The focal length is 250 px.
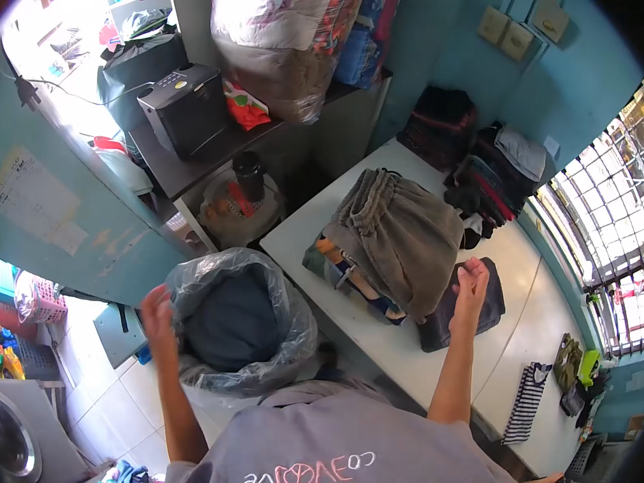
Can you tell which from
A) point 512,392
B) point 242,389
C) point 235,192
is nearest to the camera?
point 242,389

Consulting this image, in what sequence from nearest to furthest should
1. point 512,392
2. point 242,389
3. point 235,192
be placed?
point 242,389 < point 512,392 < point 235,192

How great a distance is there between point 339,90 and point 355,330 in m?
0.66

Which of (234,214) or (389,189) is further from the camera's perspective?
(234,214)

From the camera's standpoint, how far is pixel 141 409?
0.84 meters

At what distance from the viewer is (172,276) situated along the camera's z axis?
0.45 meters

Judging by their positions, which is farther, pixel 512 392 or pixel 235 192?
pixel 235 192

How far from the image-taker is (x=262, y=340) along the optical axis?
47.0 centimetres

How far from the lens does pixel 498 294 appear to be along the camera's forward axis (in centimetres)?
58.4

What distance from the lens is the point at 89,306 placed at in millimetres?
1446

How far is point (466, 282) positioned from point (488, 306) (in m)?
0.36

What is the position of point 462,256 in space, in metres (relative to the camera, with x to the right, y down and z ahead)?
(0.453, 0.043, 0.702)

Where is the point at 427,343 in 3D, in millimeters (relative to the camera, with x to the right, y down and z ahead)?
(268, 253, 545)

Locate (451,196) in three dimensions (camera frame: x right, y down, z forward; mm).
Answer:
(446, -156, 759)

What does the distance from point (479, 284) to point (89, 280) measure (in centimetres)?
93.7

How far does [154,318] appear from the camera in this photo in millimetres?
313

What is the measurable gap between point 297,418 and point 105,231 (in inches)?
22.89

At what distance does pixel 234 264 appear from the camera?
45.8 cm

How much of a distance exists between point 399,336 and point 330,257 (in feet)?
0.90

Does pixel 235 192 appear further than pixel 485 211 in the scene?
Yes

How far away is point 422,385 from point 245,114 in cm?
78.5

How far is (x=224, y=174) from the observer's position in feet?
3.14

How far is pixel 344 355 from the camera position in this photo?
3.755 ft
